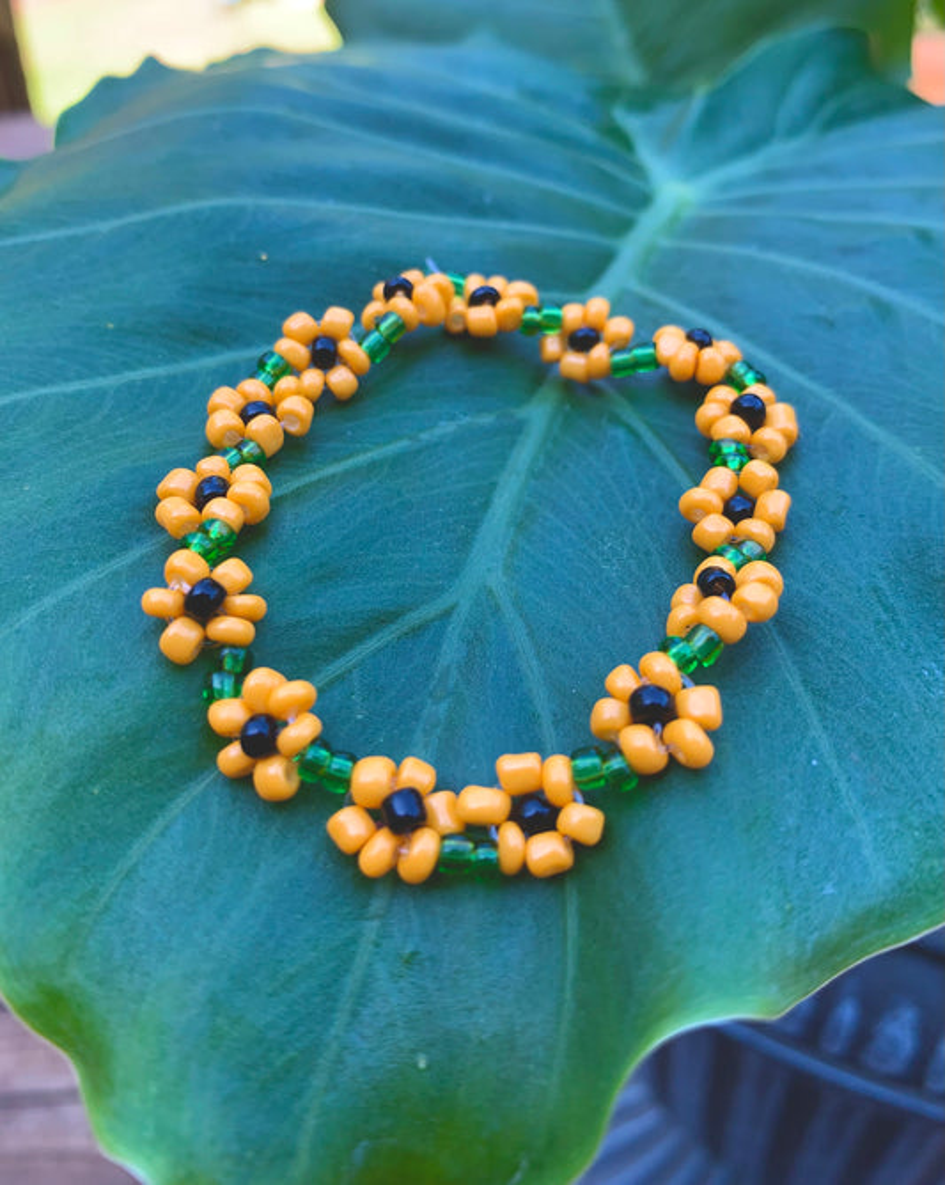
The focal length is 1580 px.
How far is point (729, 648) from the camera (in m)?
0.159
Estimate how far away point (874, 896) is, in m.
0.141
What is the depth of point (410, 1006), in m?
0.135
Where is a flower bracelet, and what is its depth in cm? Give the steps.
Location: (632, 696)
Edges: (206, 685), (796, 435)
Size in pixels = √((796 - 206)² + (685 - 435)²) = 641 px
Physical size ≈ 6.3 cm
Distance from the camera = focal length × physical size / size in pixels = 1580 × 6.3 / 641 = 15.5 cm
